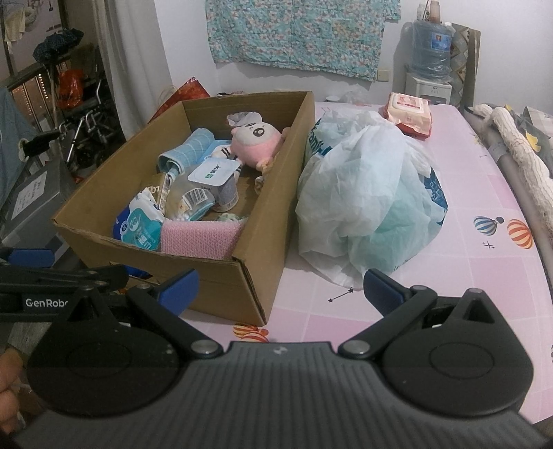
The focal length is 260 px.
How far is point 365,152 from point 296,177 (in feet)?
0.305

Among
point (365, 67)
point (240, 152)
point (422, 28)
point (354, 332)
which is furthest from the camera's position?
point (365, 67)

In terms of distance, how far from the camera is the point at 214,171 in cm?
36.0

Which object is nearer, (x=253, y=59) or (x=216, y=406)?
(x=216, y=406)

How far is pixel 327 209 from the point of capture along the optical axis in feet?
0.790

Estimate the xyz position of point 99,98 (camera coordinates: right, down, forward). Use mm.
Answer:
(-1477, -966, 1564)

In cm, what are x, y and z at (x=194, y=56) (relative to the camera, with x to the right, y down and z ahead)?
(-61.2, -113.4, 150.0)

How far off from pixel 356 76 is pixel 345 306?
5.377ft

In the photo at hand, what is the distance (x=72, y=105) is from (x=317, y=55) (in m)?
2.113

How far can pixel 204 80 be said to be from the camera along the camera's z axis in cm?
163.0

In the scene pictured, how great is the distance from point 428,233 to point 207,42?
6.499 feet

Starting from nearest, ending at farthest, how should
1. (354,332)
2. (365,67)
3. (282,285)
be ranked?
(354,332) → (282,285) → (365,67)

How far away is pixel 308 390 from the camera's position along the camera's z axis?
0.044 metres

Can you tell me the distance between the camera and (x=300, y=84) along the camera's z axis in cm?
160.4

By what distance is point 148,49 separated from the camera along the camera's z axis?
124.2 centimetres

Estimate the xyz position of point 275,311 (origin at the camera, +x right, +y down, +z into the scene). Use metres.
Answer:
(-0.005, 0.102, 0.267)

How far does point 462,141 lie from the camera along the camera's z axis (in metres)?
0.509

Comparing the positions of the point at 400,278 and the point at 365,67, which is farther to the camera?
the point at 365,67

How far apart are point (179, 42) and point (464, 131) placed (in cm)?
170.5

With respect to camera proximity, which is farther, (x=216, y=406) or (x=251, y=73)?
(x=251, y=73)

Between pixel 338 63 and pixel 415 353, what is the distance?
69.60 inches

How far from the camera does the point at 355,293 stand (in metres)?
0.270

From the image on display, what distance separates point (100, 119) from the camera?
1.571 metres
